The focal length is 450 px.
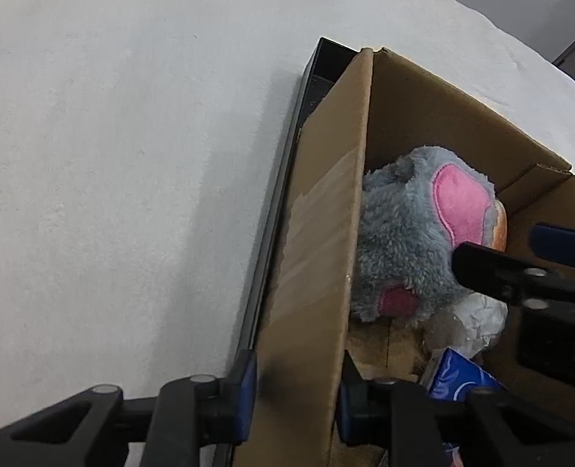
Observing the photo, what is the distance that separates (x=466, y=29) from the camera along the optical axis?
530mm

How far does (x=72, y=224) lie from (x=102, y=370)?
0.08m

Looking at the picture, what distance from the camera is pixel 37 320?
0.18m

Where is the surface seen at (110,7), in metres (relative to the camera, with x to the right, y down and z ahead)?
(-0.139, -0.179, 0.301)

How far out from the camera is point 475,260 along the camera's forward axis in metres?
0.16

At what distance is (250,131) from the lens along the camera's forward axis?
0.29 meters

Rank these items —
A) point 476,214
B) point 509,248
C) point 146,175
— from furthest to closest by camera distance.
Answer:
point 509,248, point 146,175, point 476,214

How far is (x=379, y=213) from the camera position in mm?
205

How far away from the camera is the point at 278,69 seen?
333 millimetres

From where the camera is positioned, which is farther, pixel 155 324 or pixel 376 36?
pixel 376 36

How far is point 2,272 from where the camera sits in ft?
0.61

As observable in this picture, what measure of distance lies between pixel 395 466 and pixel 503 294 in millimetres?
109

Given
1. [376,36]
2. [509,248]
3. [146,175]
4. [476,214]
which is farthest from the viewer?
[376,36]

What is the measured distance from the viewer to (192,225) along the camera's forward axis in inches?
9.49

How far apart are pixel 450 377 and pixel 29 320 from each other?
209 millimetres

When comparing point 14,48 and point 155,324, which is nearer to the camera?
point 155,324

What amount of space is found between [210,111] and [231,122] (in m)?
0.01

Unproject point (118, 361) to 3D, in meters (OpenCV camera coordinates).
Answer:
(-0.079, 0.059, 0.193)

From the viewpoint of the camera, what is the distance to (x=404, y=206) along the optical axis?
196 mm

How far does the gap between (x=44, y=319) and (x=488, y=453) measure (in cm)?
19.2

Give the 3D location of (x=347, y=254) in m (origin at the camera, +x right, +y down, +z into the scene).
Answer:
(0.018, 0.006, 0.136)

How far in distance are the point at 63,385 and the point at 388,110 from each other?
21.2cm

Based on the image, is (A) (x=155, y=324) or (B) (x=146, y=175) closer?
(A) (x=155, y=324)
